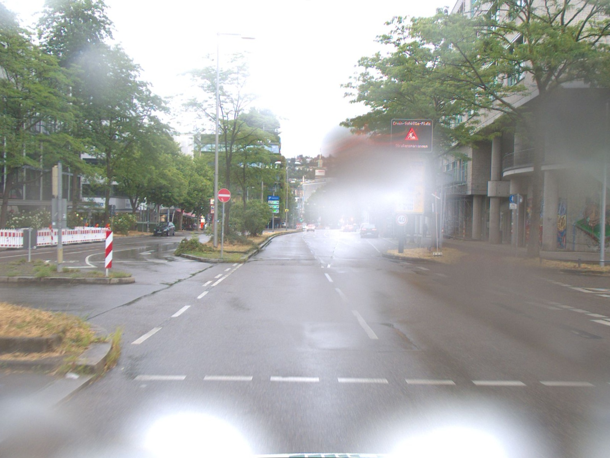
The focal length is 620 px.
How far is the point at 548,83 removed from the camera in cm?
2797

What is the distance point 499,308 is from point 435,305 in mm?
1236

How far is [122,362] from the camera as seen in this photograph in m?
6.98

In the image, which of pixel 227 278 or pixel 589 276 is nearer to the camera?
pixel 227 278

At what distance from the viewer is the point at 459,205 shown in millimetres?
59693

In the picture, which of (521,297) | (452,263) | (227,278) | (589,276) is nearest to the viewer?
(521,297)

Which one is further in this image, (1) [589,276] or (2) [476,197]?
(2) [476,197]

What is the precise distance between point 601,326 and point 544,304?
2.95m

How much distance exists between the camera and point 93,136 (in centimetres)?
5136

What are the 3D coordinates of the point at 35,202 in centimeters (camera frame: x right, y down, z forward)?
(-2432, -231, 5555)

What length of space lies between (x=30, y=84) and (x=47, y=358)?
126 ft

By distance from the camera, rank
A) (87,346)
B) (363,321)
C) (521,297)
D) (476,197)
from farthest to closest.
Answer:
(476,197), (521,297), (363,321), (87,346)

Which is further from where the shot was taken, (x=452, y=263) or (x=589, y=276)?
(x=452, y=263)

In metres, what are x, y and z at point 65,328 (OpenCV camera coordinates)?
(-2.83, 1.11, 7.26)

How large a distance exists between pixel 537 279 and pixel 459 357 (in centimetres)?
1316

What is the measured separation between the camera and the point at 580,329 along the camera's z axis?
32.1 ft

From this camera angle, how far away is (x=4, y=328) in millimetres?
7251

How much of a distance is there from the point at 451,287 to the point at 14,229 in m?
33.8

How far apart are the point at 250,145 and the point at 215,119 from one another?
4.07 metres

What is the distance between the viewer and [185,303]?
12447mm

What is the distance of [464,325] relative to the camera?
9.90 metres

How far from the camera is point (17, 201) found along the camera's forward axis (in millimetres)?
51617

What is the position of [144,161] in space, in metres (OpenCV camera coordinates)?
(-15.76, -6.27, 60.33)
